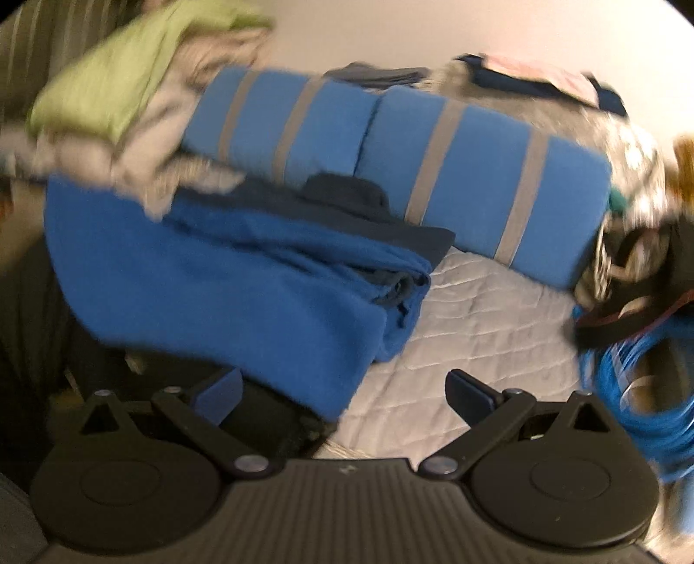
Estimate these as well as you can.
Looking at this photo, would you say pixel (478, 206) is nearer to the camera than pixel (255, 263)? no
If I'm looking through this camera, how far away is pixel (515, 70)? Round it. about 56 centimeters
Compute the depth of pixel (371, 216) in camera coordinates. Round it. about 68 centimeters
For this image, determine the depth of pixel (302, 39). Round it. about 96 centimeters
How far apart are pixel (302, 39) and pixel (515, 70) in real space, point to point? Round it. about 83 centimeters
Which one is farther, camera-wise: pixel (505, 144) or pixel (204, 433)? pixel (505, 144)
